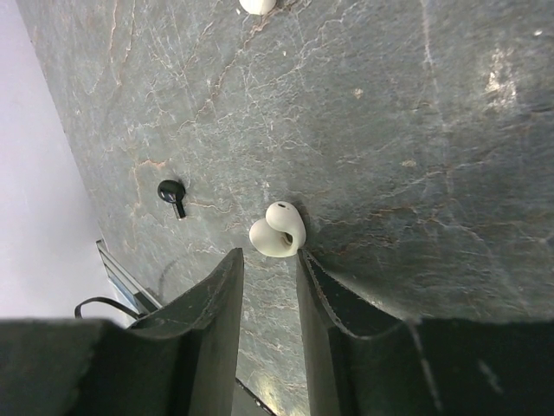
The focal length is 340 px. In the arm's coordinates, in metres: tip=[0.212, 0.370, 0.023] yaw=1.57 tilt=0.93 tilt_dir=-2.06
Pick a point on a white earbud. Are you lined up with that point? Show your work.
White earbud: at (278, 236)
Where the gripper would land if lowered straight down: (274, 254)
Offset right in the image: about 0.000 m
Offset up in the image: about 0.008 m
Image right, in the arm's axes = (cos(yaw), sin(yaw)) = (cos(1.57), sin(1.57)) = (0.001, 1.000)
Image up, in the arm's axes = (-sin(yaw), cos(yaw)) = (-1.000, 0.001)
Move = offset right * image right + offset up * image up = 0.000 * (0.001, 1.000) + 0.008 * (-1.000, 0.001) = (-0.008, 0.000) m
New position = tip + move = (0.212, 0.370) + (-0.008, 0.000) = (0.204, 0.370) m
Length of the move = sqrt((-0.008)^2 + 0.000^2) = 0.008 m
Lined up (within 0.02 m)? 0.008 < 0.02, so yes
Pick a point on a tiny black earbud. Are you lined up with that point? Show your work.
Tiny black earbud: at (170, 190)
Where the gripper would land if lowered straight down: (274, 254)
Offset right in the image: about -0.106 m
Offset up in the image: about -0.005 m (as if seen from straight overhead; perspective puts the point's pixel above the landing spot)
Image right, in the arm's axes = (cos(yaw), sin(yaw)) = (cos(1.57), sin(1.57)) = (0.001, 1.000)
Image up, in the arm's axes = (-sin(yaw), cos(yaw)) = (-1.000, 0.001)
Move = offset right * image right + offset up * image up = -0.106 * (0.001, 1.000) + (-0.005) * (-1.000, 0.001) = (0.005, -0.106) m
New position = tip + move = (0.212, 0.370) + (0.005, -0.106) = (0.217, 0.264) m
Length of the move = sqrt(0.005^2 + (-0.106)^2) = 0.106 m
Lined up (within 0.02 m)? 0.106 >= 0.02, so no
